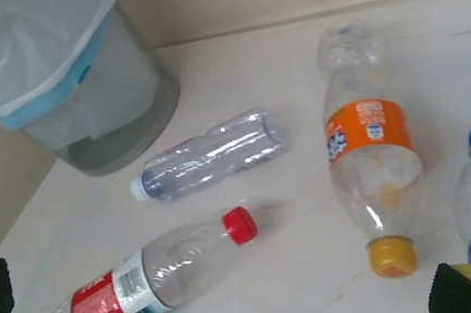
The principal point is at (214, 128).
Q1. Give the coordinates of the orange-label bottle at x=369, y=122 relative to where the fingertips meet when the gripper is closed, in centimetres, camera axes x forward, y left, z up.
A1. (24.4, -12.0, 3.8)

